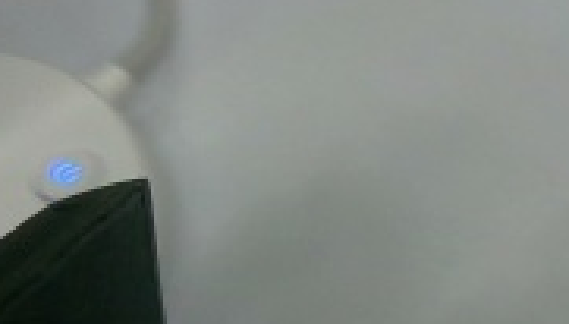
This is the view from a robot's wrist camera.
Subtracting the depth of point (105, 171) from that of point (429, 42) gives 57 mm.
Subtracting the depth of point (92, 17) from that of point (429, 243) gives -58 mm.
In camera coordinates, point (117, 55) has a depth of 250 mm.
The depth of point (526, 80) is 234 mm.
